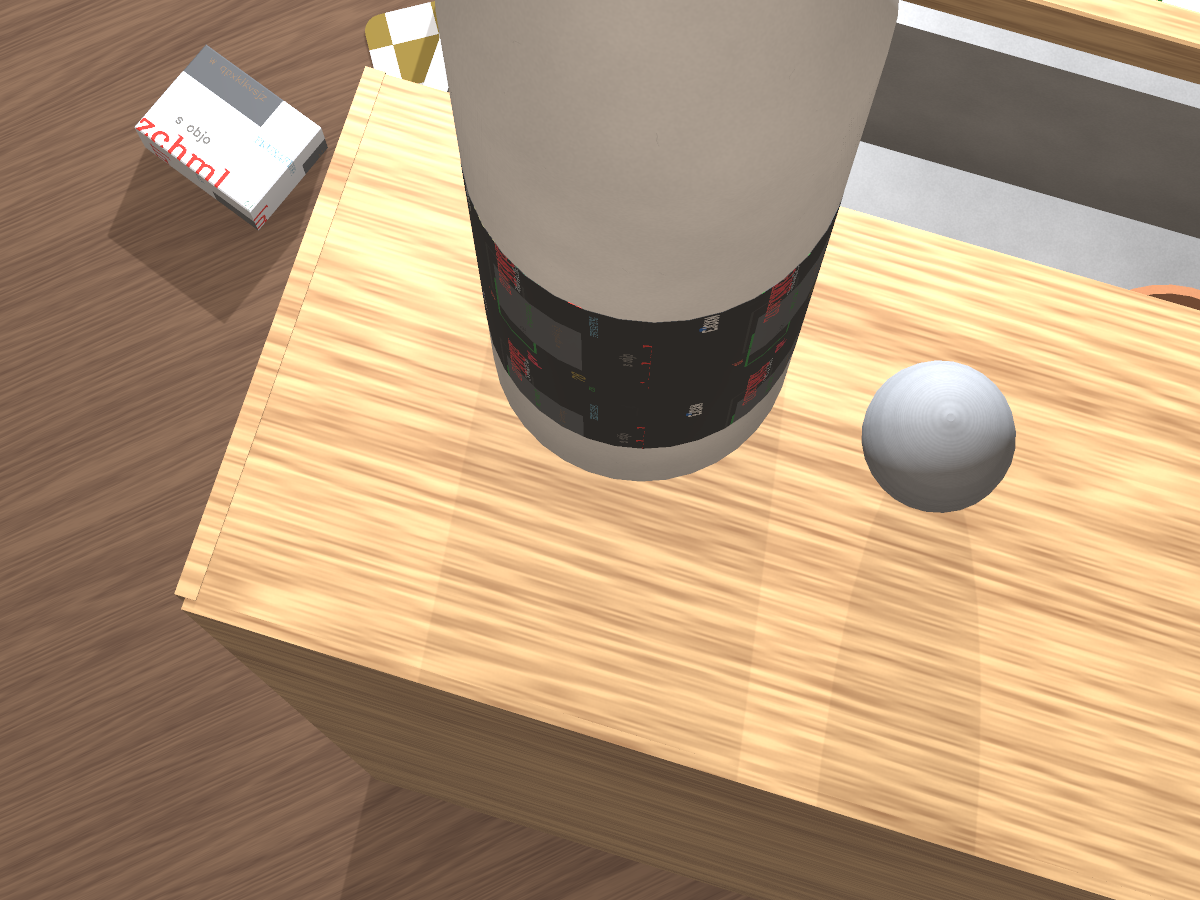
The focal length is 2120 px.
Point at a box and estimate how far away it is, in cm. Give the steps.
Location: (232, 137)
Edges: (167, 89), (296, 184)
Span in the image = √((296 - 167)² + (184 - 89)²) = 160 px
Physical span ≈ 9.0 cm
Depth = focal length × physical span / span in the image = 2120 × 9.0 / 160 = 119.2 cm
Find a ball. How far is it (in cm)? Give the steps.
Location: (938, 436)
Edges: (870, 402), (1007, 470)
Span in the image = √((1007 - 870)² + (470 - 402)²) = 153 px
Physical span ≈ 4.2 cm
Depth = focal length × physical span / span in the image = 2120 × 4.2 / 153 = 58.2 cm
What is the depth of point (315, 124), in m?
1.195
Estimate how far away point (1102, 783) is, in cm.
59.5
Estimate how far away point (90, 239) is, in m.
1.211
